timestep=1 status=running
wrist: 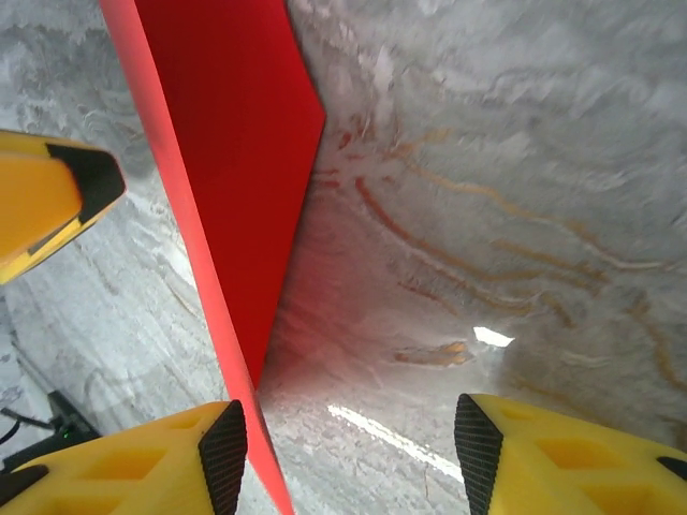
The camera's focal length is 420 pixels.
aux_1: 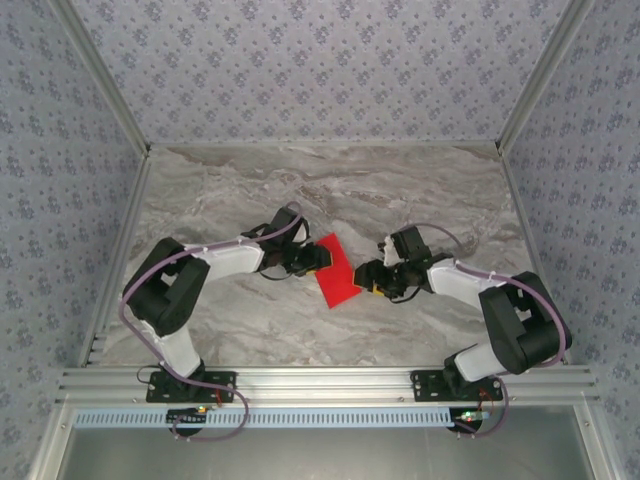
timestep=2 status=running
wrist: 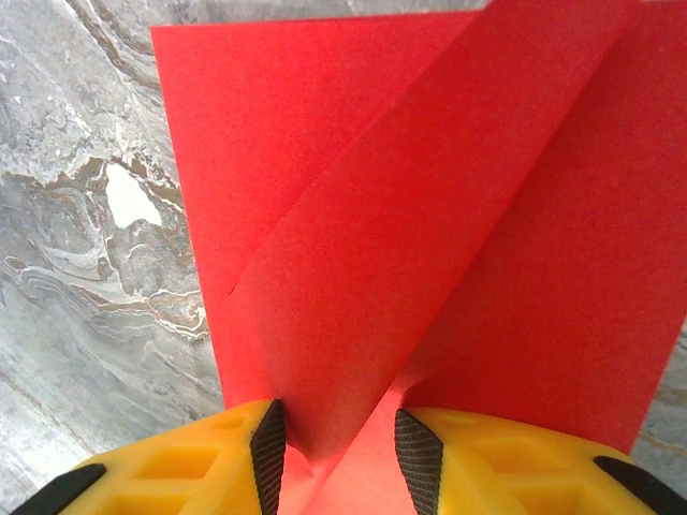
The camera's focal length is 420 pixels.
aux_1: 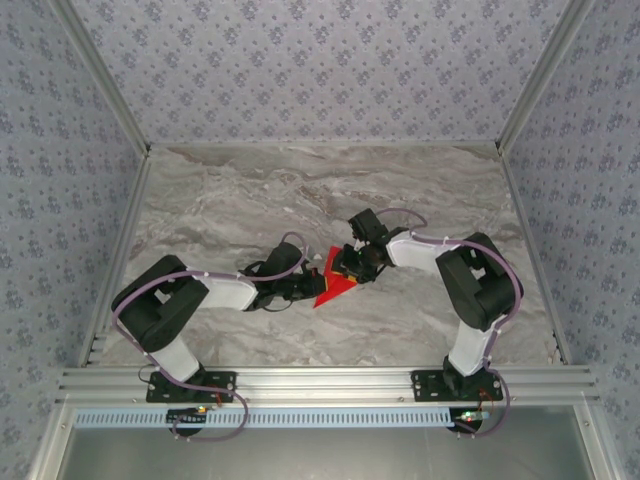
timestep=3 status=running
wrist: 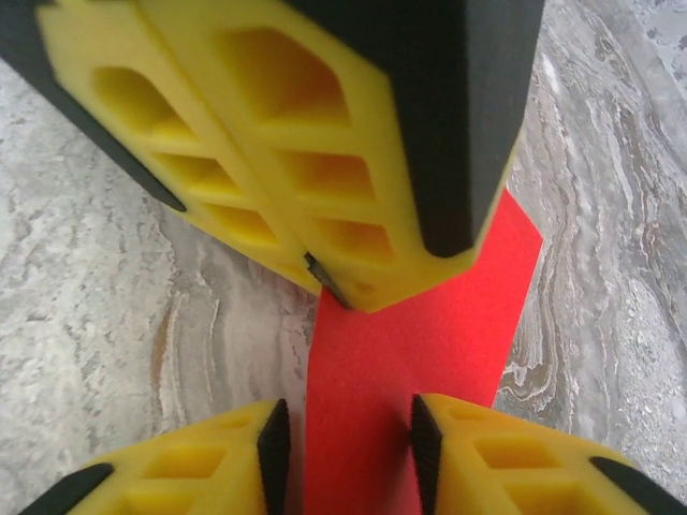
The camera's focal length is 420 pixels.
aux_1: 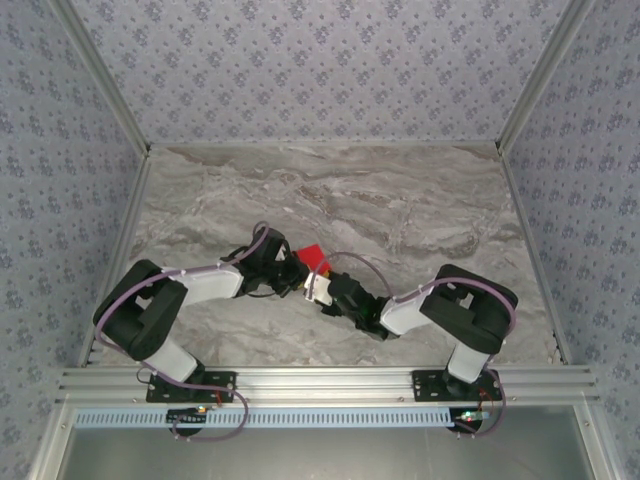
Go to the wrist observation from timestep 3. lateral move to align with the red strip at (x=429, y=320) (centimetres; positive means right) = +2.2
